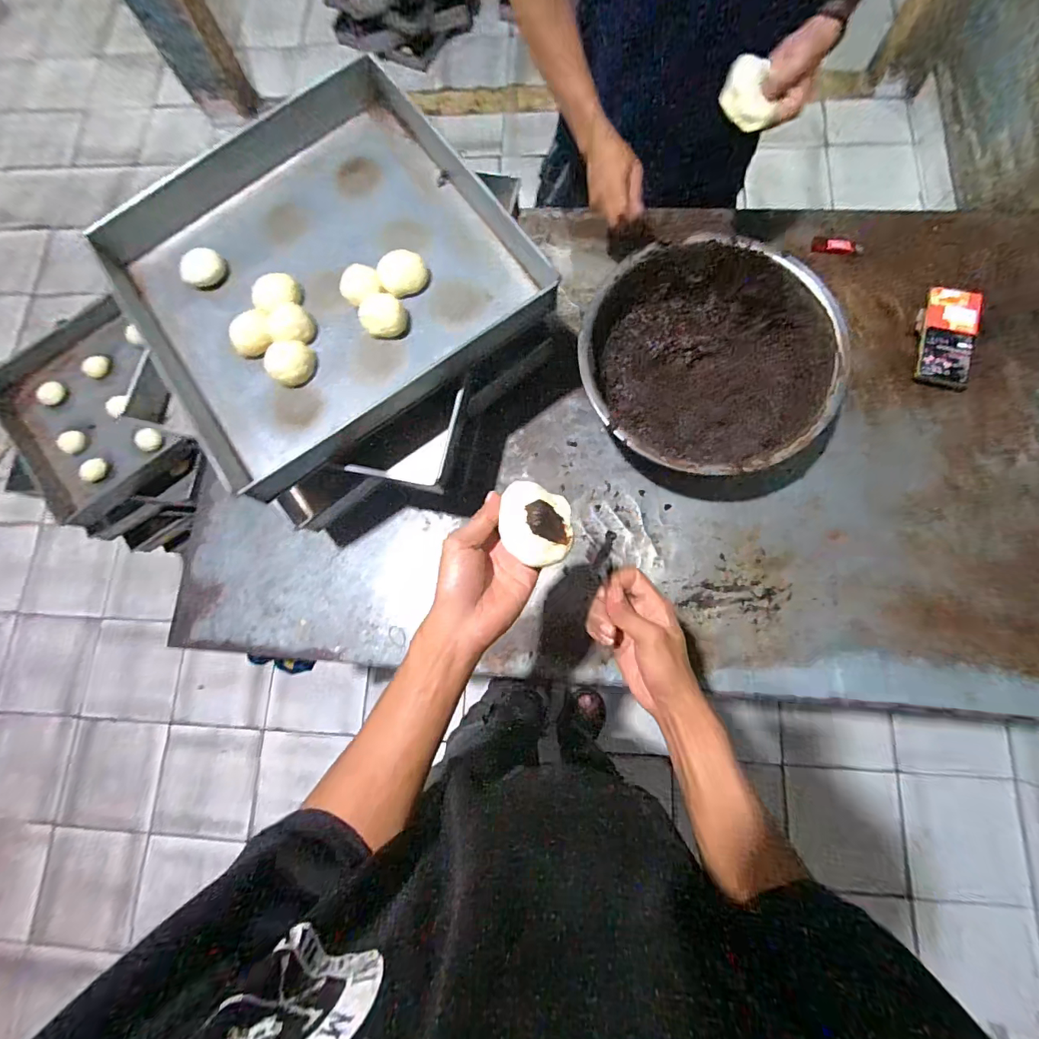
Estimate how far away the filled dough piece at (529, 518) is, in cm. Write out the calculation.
Edges: (532, 481), (532, 568)
Physical size ≈ 7.6 cm
Apparent size = 568 − 481 = 87 px
Focal length ≈ 470 px
Depth = focal length × physical size / apparent size = 470 × 7.6 / 87 = 41.1 cm
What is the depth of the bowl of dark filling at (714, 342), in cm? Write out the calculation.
Edges: (577, 355), (848, 355)
Physical size ≈ 39.6 cm
Apparent size = 848 − 577 = 271 px
Depth = focal length × physical size / apparent size = 470 × 39.6 / 271 = 68.7 cm
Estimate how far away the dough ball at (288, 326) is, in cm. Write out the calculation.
Edges: (266, 323), (315, 323)
Physical size ≈ 6.4 cm
Apparent size = 315 − 266 = 49 px
Depth = focal length × physical size / apparent size = 470 × 6.4 / 49 = 61.4 cm
